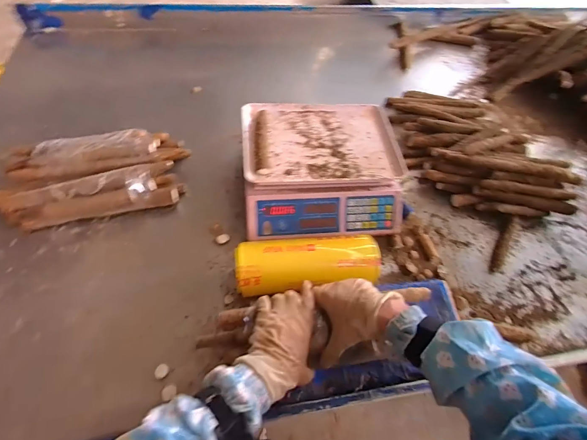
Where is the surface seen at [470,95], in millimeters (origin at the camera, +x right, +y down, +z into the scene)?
(619, -436, 1160)

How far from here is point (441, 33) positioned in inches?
51.98

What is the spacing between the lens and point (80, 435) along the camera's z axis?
0.53 metres

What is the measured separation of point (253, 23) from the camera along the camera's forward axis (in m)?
1.21

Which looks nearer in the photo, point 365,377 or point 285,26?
point 365,377

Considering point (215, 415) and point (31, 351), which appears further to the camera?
point (31, 351)

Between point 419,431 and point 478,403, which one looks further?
point 419,431

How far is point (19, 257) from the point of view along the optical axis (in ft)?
2.20

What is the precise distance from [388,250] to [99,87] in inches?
37.19

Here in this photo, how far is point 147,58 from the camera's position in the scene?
1219mm

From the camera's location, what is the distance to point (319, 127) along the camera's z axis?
2.563ft

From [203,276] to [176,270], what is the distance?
55 mm

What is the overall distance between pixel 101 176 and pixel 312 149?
43.9 cm

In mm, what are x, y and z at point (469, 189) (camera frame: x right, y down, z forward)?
(441, -78, 839)

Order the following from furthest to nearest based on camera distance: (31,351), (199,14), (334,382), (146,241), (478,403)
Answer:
(199,14) → (146,241) → (31,351) → (334,382) → (478,403)

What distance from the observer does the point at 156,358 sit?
59.1 cm

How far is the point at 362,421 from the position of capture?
137.4 cm

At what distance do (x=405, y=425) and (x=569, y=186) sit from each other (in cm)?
99.4

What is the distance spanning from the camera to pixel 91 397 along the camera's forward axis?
55.6 cm

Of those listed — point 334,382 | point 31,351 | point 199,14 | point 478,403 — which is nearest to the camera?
point 478,403

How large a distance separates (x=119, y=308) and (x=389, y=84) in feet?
3.26

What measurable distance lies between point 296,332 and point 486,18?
156.6cm

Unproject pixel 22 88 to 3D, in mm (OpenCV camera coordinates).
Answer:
(-744, -361, 914)
